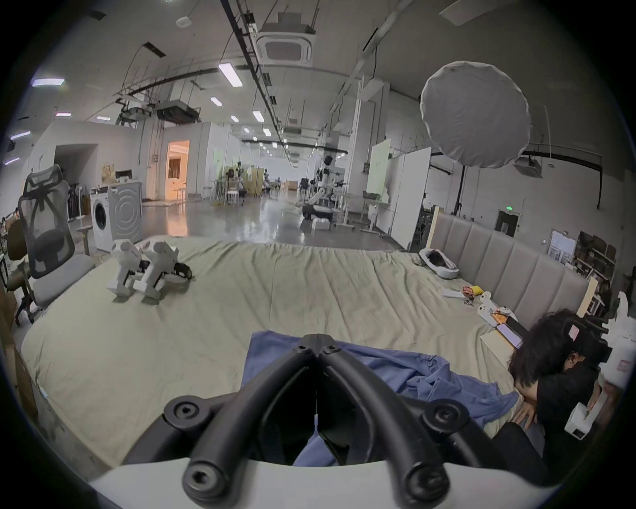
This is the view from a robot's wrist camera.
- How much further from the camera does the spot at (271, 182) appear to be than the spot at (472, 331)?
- 6.14 metres.
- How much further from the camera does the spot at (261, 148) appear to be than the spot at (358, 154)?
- 0.90 metres.
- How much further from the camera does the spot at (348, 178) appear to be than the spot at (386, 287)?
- 4.90 metres.
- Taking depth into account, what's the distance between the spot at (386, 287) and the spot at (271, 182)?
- 6.86 metres.
